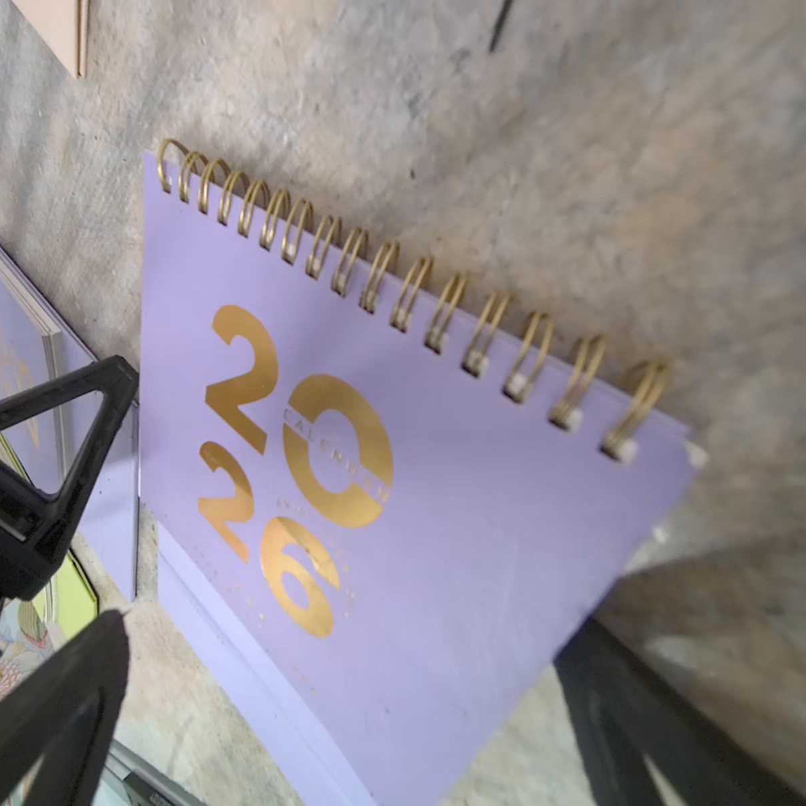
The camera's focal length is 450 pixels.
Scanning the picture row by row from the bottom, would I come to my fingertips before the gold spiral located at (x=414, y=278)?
Yes.
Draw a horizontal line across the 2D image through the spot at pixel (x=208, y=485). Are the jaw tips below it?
Yes.
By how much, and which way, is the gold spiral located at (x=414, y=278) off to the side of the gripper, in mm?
Right by 13 millimetres.
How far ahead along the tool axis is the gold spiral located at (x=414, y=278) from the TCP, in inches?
1.3 inches.
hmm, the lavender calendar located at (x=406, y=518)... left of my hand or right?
Right.
